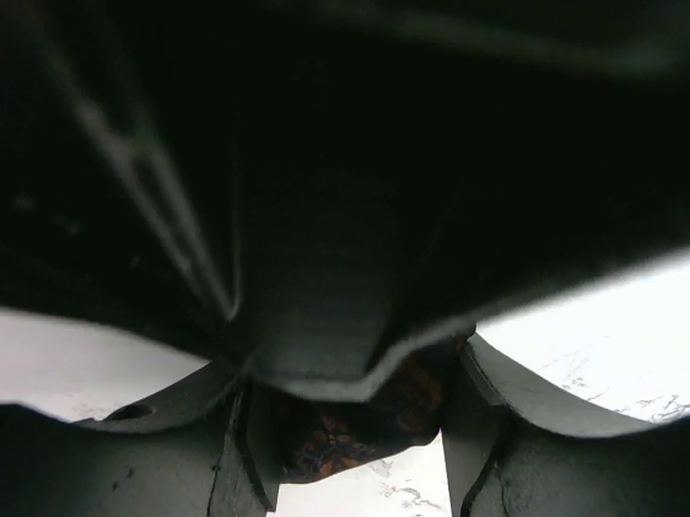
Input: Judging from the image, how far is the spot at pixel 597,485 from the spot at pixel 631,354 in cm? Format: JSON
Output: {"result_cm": 15.8}
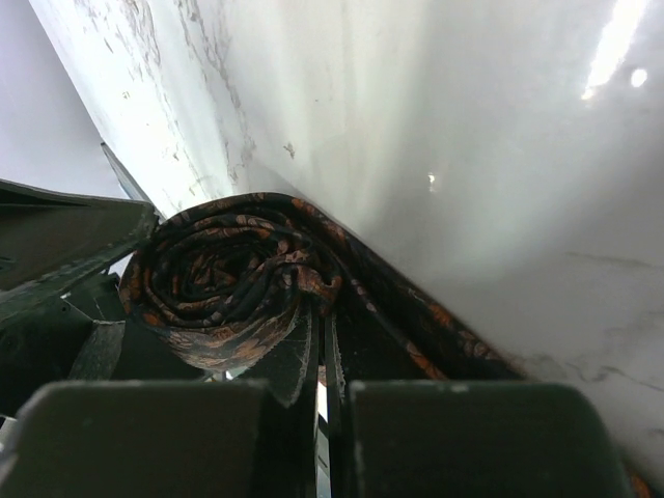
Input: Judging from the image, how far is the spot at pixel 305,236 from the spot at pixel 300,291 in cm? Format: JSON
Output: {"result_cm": 1.8}
